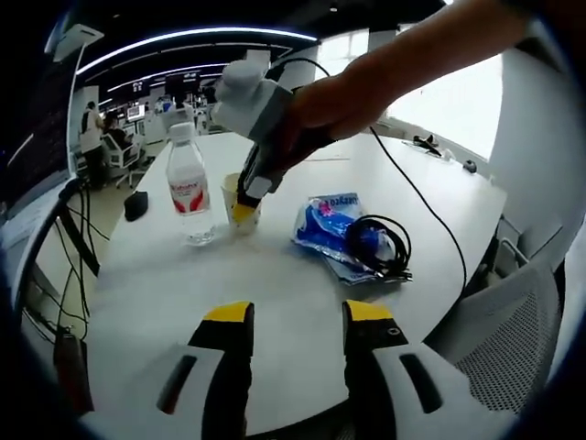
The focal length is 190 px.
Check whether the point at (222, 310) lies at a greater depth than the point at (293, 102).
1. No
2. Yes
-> 1
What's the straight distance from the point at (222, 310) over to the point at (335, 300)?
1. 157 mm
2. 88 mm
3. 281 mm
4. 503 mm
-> 1
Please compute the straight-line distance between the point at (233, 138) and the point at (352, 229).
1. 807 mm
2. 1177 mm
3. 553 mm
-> 1
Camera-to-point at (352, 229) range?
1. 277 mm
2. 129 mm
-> 1
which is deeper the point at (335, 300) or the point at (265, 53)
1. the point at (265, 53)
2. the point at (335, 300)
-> 1
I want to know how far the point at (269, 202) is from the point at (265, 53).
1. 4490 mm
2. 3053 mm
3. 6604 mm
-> 3
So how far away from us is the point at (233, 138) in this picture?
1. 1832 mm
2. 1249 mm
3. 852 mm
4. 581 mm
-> 3
